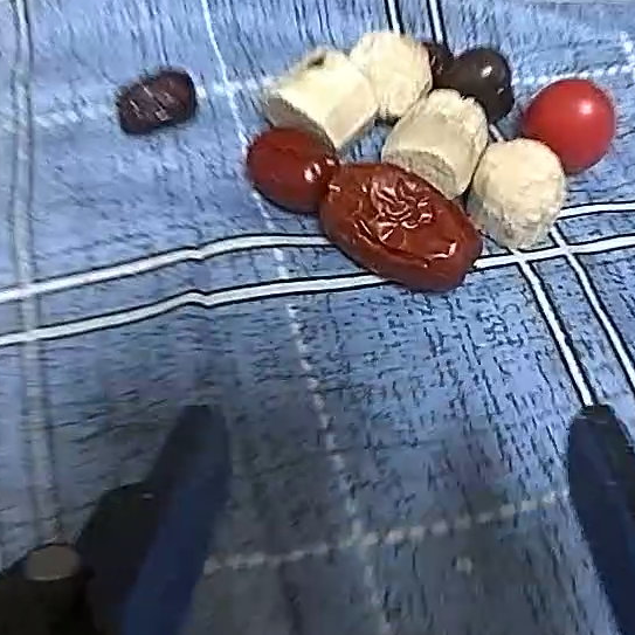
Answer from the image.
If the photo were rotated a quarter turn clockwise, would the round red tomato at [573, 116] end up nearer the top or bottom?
bottom
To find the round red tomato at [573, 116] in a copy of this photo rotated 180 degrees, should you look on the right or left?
left
